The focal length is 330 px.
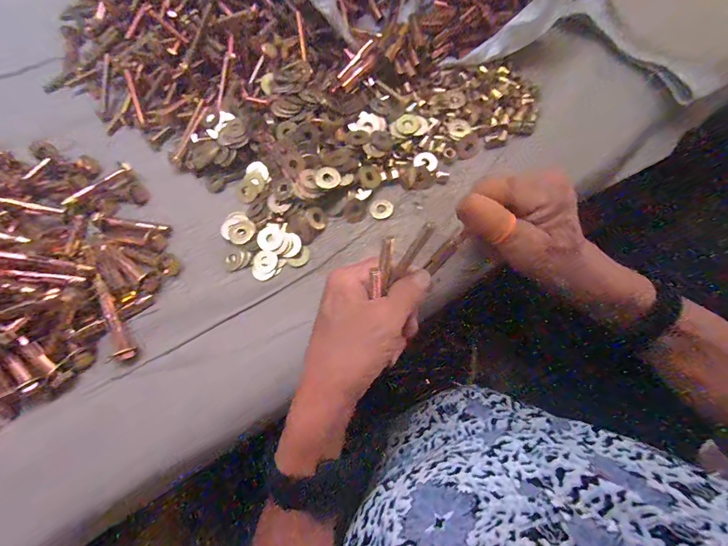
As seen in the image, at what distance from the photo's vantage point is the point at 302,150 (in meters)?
0.286

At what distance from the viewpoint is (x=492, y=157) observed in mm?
310

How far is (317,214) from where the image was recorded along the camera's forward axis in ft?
0.950

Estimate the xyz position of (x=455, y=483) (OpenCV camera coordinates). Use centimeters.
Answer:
(6.1, 14.0, 22.1)

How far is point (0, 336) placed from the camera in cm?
23.5

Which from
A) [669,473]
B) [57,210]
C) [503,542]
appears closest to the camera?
[503,542]

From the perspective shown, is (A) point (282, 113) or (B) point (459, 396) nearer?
(A) point (282, 113)

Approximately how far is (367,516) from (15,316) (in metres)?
0.291

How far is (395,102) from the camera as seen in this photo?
31.1cm

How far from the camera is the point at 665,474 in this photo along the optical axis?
22.3 centimetres

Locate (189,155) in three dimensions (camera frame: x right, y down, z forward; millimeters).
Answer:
(-164, -110, 311)

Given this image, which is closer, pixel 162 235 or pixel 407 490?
pixel 407 490

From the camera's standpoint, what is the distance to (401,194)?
0.298 m

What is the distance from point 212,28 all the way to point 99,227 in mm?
210

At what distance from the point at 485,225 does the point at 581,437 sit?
0.188m

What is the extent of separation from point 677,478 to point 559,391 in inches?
3.51

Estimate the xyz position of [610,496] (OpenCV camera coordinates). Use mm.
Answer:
(144, 130, 193)

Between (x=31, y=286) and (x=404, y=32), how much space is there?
14.77 inches

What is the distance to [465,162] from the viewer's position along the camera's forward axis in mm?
306

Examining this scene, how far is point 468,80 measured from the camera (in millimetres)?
321

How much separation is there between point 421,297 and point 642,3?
321 millimetres

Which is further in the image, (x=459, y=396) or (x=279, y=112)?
(x=459, y=396)

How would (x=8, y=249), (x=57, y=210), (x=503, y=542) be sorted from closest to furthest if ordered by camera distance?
(x=503, y=542), (x=8, y=249), (x=57, y=210)
